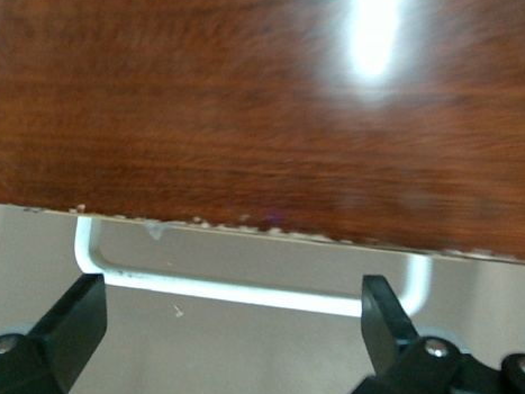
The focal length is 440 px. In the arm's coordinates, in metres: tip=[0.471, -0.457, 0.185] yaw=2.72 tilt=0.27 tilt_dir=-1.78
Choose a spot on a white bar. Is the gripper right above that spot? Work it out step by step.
White bar: pixel (258, 293)
Where the gripper would land: (244, 281)
Error right in the image ≈ 0.007 m
Error up in the image ≈ -0.005 m
Image right, in the arm's axes = (cos(yaw), sin(yaw)) = (cos(2.72), sin(2.72)) = (-0.912, 0.409)
Image up, in the arm's axes = (-sin(yaw), cos(yaw)) = (-0.409, -0.912)
Move = error right × image right + error up × image up = 0.007 × (-0.912, 0.409) + (-0.005) × (-0.409, -0.912) = (-0.004, 0.007) m
Target = tip + move = (0.471, -0.457) + (-0.004, 0.007) = (0.467, -0.450) m
Distance to move = √((-0.004)² + 0.007²) = 0.008 m
Lined up (within 0.02 m)? 0.008 < 0.02, so yes
